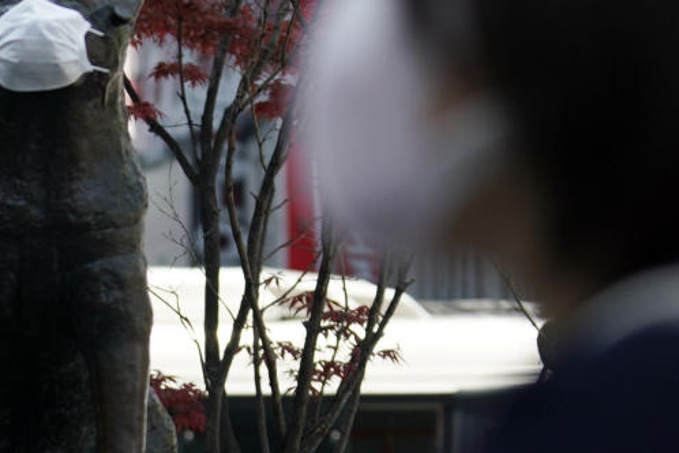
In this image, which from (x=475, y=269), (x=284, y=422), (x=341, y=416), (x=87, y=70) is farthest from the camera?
(x=341, y=416)

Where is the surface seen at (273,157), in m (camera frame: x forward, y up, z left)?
(16.30, 0.34, 0.32)

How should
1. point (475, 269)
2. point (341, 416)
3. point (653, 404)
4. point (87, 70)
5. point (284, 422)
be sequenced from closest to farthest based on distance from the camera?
1. point (653, 404)
2. point (475, 269)
3. point (87, 70)
4. point (284, 422)
5. point (341, 416)

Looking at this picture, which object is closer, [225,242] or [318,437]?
[318,437]

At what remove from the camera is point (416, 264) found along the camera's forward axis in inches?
90.6

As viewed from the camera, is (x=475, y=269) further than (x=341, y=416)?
No

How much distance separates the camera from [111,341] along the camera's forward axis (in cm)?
940

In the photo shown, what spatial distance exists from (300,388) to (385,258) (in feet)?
46.3

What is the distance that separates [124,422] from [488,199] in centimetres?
765

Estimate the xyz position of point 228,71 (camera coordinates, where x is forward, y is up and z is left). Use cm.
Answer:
(1995, 93, 66)

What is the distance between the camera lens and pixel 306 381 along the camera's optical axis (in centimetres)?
1651

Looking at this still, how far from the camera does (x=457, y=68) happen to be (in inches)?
71.4

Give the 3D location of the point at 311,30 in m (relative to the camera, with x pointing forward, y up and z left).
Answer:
(15.99, 0.94, 0.13)

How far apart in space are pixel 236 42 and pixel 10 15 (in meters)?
7.20

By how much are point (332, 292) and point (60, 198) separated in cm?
1279

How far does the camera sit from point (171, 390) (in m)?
15.9

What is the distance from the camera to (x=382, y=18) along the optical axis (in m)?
1.86

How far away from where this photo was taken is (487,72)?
5.89ft

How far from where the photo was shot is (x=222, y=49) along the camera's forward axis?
16180mm

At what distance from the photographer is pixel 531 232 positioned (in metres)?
1.84

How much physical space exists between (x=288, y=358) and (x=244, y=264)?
7.75 m

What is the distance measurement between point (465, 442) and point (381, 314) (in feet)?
56.5

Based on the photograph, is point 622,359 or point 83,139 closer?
point 622,359
